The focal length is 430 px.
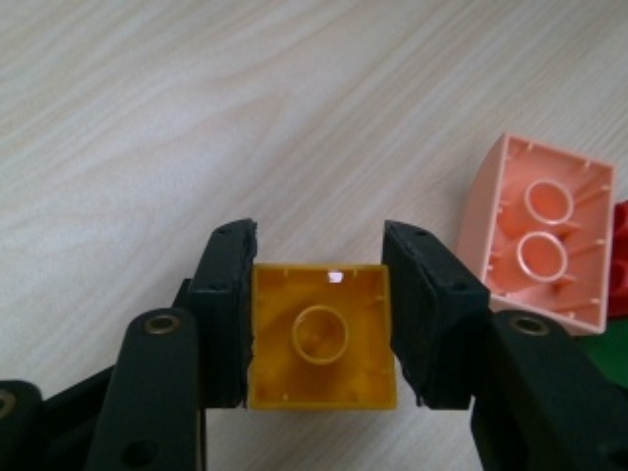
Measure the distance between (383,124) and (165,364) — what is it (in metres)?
0.113

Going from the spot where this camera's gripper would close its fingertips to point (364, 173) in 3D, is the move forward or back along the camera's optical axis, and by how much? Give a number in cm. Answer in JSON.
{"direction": "forward", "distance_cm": 2.6}

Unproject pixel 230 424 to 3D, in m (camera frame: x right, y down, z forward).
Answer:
(-0.023, 0.051, 0.114)

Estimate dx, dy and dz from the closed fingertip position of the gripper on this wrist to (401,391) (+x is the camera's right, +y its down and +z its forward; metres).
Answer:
(0.023, 0.036, 0.008)

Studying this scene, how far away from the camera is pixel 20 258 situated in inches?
4.71

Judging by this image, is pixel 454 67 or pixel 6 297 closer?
pixel 6 297

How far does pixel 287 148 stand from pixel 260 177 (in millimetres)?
14

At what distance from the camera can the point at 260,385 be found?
0.287 ft

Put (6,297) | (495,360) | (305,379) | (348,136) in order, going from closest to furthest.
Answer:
1. (495,360)
2. (305,379)
3. (6,297)
4. (348,136)

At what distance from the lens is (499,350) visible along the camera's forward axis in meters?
0.068

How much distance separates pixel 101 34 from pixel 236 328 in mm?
128

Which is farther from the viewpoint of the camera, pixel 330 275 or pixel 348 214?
pixel 348 214

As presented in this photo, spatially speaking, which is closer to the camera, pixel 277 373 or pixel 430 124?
pixel 277 373

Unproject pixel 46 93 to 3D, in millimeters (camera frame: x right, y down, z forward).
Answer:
(-90, -48, 136)

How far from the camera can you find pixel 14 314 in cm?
11.5

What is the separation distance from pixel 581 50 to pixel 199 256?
159 millimetres

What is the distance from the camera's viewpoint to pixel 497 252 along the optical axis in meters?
0.119

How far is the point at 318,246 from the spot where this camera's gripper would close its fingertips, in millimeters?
18

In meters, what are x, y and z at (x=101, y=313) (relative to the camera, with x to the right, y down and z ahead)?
(-0.061, 0.022, 0.118)

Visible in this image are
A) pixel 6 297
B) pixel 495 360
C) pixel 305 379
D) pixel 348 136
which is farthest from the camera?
pixel 348 136

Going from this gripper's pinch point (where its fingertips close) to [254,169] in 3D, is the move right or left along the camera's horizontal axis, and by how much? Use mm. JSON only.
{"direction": "left", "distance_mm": 20}

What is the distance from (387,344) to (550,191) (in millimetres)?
67

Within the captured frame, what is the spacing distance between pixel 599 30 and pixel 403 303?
15.2cm

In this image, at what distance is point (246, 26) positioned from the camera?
152mm

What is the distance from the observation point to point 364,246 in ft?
0.436

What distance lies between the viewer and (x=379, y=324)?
9.4 centimetres

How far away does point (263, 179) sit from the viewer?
13.6 cm
